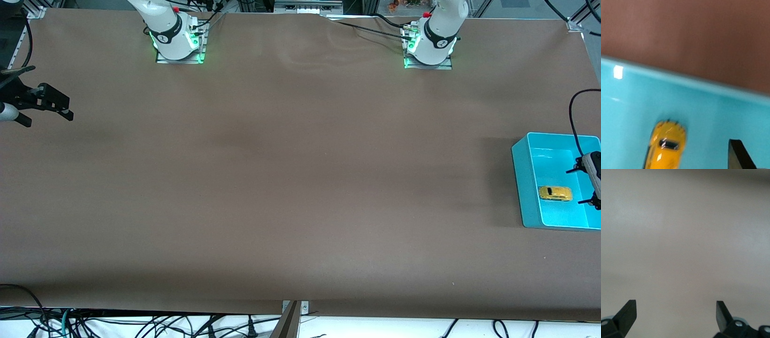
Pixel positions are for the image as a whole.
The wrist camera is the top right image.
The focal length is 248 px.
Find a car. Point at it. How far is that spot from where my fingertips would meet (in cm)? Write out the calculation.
Where the fingertips would meet: at (655, 144), depth ≈ 16.4 cm
Car: at (663, 166), depth ≈ 30.5 cm
Ahead = object depth − fingertip depth = 30.5 − 16.4 = 14.1 cm
Right of the fingertips ≈ 0.1 cm
Down from the fingertips ≈ 8.1 cm
Distance = √(ahead² + right² + down²) = √(14.1² + 0.1² + 8.1²) = 16.3 cm
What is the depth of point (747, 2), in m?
0.34
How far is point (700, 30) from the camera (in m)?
0.34
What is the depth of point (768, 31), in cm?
34.3
